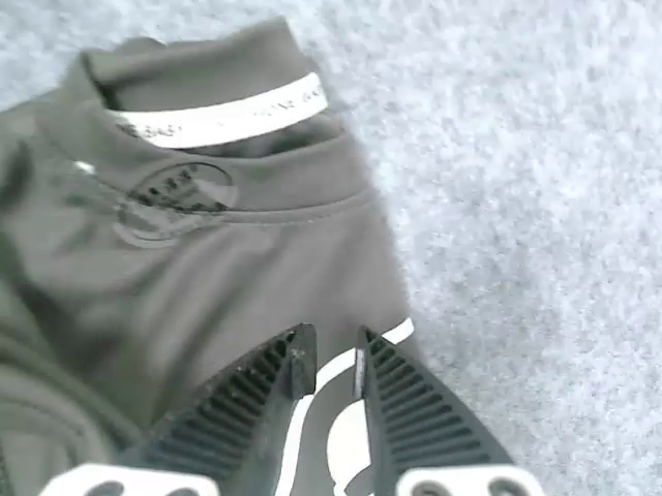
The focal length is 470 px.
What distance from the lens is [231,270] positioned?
14.3 centimetres

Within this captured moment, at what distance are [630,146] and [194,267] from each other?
0.580 ft

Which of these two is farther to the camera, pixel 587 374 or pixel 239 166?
pixel 587 374

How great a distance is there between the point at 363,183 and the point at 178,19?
0.078 metres

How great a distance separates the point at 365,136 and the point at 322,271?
5.1 cm

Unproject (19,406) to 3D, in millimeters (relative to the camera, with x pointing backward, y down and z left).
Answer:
(-128, 44, 89)

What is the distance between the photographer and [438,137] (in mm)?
171

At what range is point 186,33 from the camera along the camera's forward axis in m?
0.149

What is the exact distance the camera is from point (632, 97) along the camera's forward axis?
19.1 cm

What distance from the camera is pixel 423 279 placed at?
172mm

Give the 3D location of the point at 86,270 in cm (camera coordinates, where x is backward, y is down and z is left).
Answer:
(-13.3, 0.6, 7.2)

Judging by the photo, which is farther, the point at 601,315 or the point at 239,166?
the point at 601,315

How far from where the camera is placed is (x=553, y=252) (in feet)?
0.606

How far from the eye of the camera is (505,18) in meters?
0.175

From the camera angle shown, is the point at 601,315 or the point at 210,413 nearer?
the point at 210,413

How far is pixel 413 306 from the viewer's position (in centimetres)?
17.1
